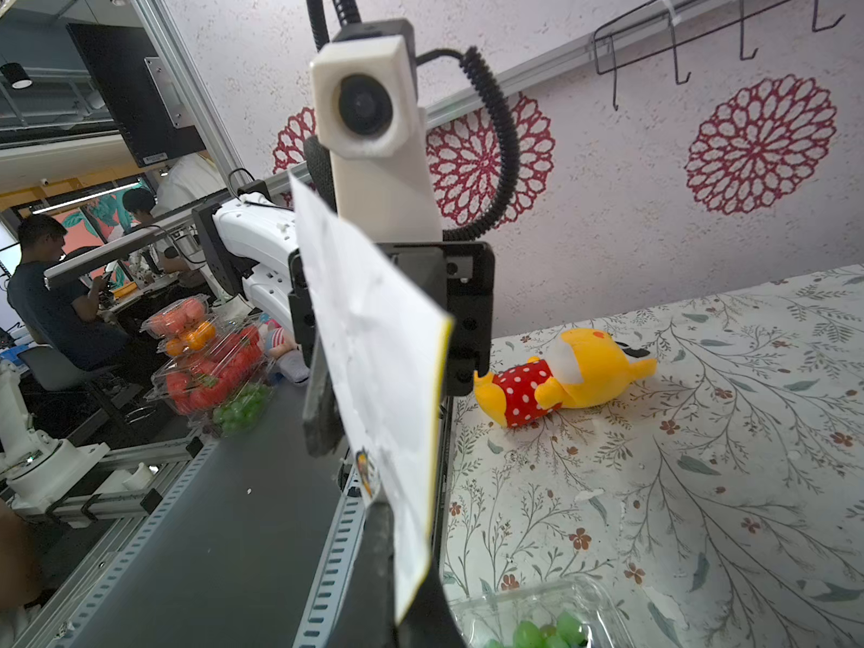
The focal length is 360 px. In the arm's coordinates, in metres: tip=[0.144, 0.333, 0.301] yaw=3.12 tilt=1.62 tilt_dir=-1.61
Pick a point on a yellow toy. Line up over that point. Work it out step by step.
Yellow toy: at (565, 373)
Going straight down, the gripper lands: below the image
Error right in the image ≈ 0.142 m
Error up in the image ≈ 0.308 m
Image right, in the arm's axes = (cos(yaw), sin(yaw)) = (cos(3.12), sin(3.12)) = (-1.000, 0.022)
Image up, in the arm's axes = (-sin(yaw), cos(yaw)) = (-0.022, -1.000)
Move = error right · image right + error up · image up = 0.142 · (-1.000, 0.022) + 0.308 · (-0.022, -1.000) = (-0.149, -0.305) m
Target = tip + move = (0.144, 0.333) + (-0.149, -0.305) = (-0.005, 0.028) m
Distance to move = √((-0.149)² + (-0.305)²) = 0.339 m
Already lined up (within 0.02 m)? 0.339 ≥ 0.02, so no
